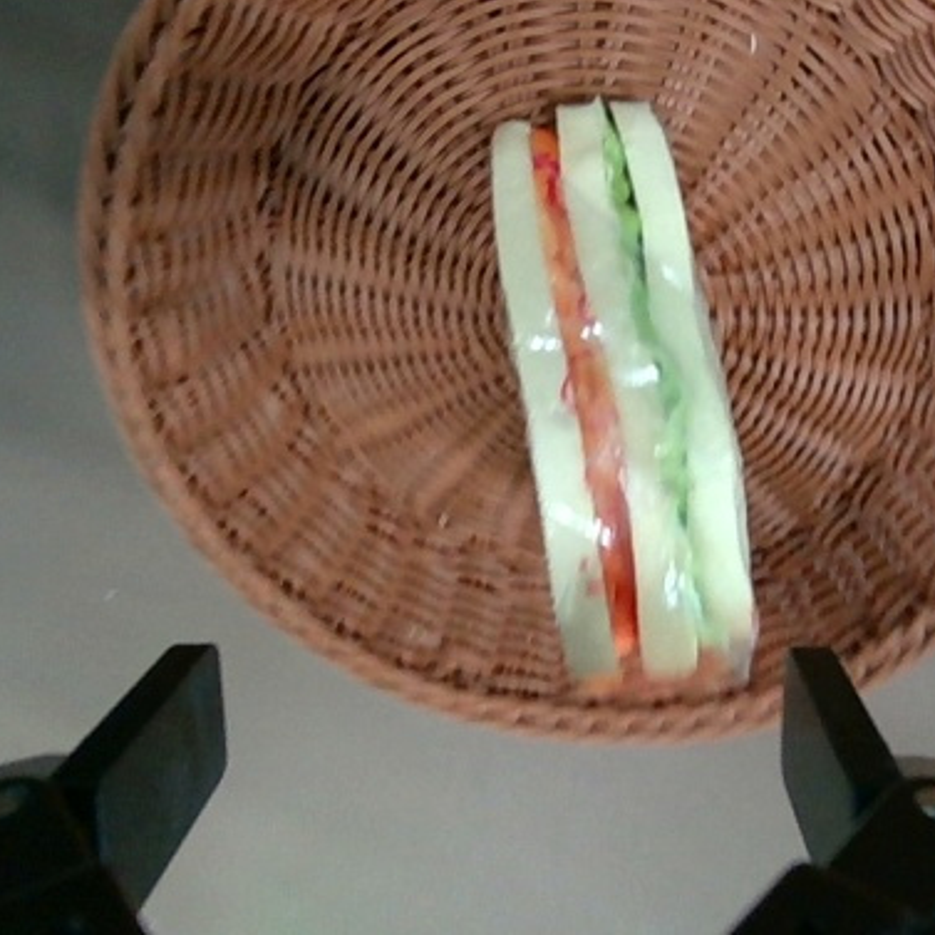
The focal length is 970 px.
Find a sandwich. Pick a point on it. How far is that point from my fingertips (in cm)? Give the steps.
Where the fingertips would meet: pixel (510, 660), depth ≈ 16.3 cm
Sandwich: pixel (611, 338), depth ≈ 24.4 cm
Ahead = object depth - fingertip depth = 24.4 - 16.3 = 8.1 cm
Right of the fingertips ≈ 1.9 cm
Down from the fingertips ≈ -5.6 cm
Distance = sqrt(ahead^2 + right^2 + down^2) = sqrt(8.1^2 + 1.9^2 + (-5.6)^2) = 10.0 cm
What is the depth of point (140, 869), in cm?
12.1
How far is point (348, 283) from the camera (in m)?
0.311
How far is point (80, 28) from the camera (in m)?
0.295
